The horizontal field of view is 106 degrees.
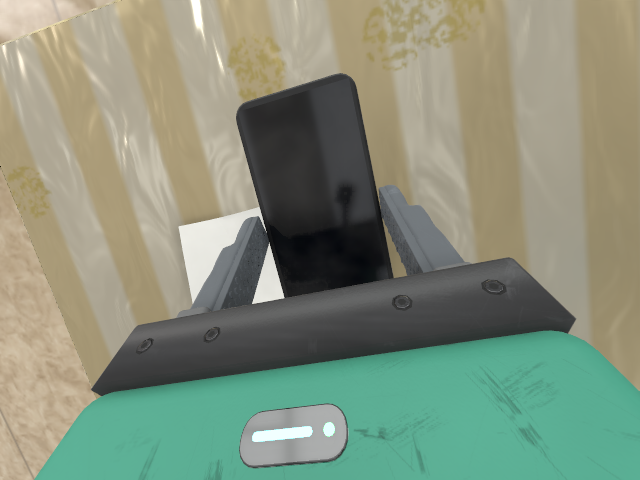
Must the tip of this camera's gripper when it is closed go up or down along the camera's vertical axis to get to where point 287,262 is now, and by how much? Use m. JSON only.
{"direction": "down", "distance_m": 0.030}

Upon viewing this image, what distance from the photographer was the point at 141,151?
0.273 metres

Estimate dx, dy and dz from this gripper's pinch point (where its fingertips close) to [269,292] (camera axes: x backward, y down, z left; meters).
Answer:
(-0.115, 0.074, 0.056)

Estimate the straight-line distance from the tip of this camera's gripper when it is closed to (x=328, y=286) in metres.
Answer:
0.046

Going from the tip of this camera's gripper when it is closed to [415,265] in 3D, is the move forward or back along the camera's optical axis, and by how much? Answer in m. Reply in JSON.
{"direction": "back", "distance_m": 0.065}

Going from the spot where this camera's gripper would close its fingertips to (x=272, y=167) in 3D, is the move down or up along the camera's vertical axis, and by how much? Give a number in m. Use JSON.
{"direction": "up", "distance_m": 0.029}

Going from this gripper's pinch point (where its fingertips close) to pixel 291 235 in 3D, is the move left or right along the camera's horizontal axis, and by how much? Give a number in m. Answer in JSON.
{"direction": "left", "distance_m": 0.018}

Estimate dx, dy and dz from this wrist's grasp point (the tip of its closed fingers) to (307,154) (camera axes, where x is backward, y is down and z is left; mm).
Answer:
(8, -36, 8)

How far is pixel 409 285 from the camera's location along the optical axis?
6.2cm

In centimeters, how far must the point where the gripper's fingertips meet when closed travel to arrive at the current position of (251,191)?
14.5

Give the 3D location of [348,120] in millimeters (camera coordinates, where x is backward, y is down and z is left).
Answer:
(-138, -69, -16)

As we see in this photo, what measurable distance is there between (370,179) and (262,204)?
6.8 cm

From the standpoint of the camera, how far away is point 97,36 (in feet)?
0.837

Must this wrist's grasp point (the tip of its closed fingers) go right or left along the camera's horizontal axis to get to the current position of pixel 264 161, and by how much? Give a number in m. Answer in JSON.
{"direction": "left", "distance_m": 0.034}

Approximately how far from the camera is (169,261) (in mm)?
294

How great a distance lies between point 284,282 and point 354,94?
121mm

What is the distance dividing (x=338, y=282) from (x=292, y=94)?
0.116 meters

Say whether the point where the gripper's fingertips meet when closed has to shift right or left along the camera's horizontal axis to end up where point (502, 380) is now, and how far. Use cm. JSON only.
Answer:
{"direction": "right", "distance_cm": 3.0}

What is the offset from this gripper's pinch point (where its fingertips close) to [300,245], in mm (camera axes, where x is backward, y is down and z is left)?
(-2, 19, 13)

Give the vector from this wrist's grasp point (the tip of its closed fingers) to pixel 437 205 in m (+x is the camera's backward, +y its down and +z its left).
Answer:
(-0.100, -0.021, -0.123)
